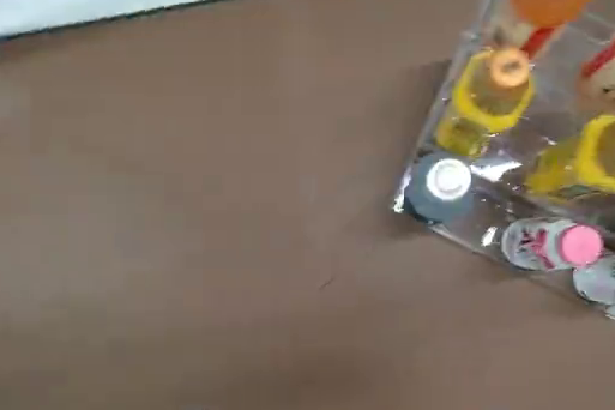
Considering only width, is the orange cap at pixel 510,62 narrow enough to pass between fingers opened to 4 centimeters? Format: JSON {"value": true}
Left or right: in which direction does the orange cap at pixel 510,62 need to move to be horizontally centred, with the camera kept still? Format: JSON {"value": "left"}
